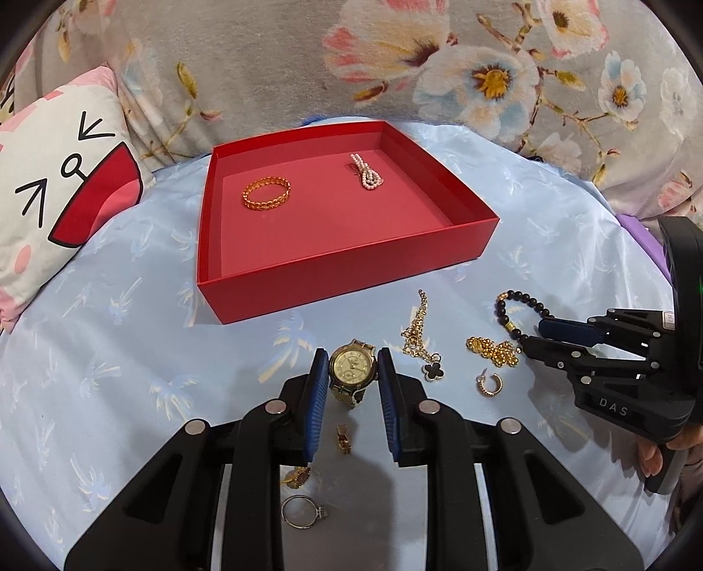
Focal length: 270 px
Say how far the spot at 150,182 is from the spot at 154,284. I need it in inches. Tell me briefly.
Around 10.2 inches, point to point.

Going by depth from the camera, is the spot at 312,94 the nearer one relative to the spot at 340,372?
no

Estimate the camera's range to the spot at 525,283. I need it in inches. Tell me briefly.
It's roughly 8.9 inches from the lens.

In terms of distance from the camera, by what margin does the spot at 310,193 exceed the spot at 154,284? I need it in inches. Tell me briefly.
3.4 inches behind.

